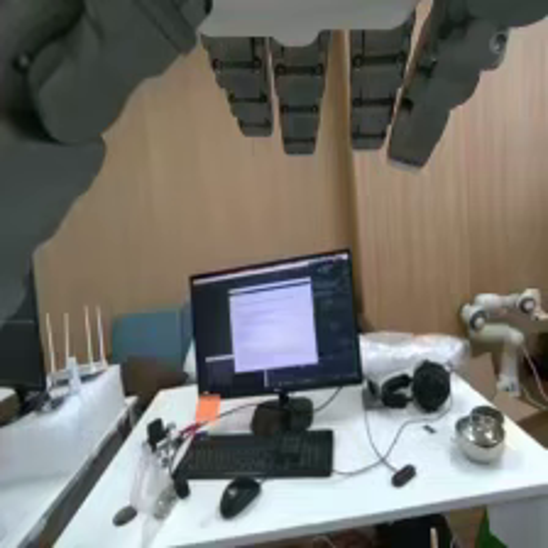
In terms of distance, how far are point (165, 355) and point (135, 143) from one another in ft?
4.413

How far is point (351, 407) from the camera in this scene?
3.684 feet

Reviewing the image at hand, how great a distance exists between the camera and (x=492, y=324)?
8.939 feet

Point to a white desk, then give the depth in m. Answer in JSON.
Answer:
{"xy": [355, 492], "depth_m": 0.792}

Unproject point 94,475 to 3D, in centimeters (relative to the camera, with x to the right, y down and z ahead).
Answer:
(-63.0, 52.7, 114.2)

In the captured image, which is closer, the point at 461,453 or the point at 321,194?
the point at 461,453

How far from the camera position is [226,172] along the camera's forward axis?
2784mm

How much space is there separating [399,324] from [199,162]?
1897 mm

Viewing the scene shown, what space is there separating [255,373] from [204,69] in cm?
225.9

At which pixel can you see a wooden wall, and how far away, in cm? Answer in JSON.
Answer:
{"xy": [160, 221], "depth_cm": 280.9}

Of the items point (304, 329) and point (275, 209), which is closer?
point (304, 329)

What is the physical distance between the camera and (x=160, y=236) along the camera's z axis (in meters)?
2.817

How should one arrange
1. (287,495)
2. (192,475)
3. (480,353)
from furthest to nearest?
(480,353) > (192,475) > (287,495)

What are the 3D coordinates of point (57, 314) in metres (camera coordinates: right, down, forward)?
(-1.892, 0.272, 2.860)

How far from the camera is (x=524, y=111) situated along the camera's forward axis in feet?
8.889

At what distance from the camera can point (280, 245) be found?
2.829 m

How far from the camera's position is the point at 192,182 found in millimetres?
2787

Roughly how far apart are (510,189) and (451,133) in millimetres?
698

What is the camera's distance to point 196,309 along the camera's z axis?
1.144 m
